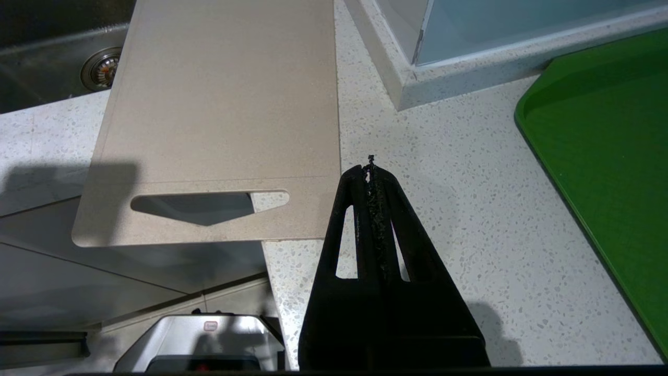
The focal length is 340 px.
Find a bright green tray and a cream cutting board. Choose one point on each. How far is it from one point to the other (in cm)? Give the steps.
Bright green tray: at (605, 136), depth: about 34.9 cm
Cream cutting board: at (218, 104), depth: about 36.5 cm
Difference in the image plane: about 41.0 cm
Depth difference = 36.5 - 34.9 = 1.6 cm
Total distance = sqrt(difference in the image plane^2 + depth difference^2) = sqrt(41.0^2 + 1.6^2) = 41.0 cm
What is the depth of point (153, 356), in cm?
85.3
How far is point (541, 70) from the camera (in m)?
0.374
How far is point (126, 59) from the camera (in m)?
0.392
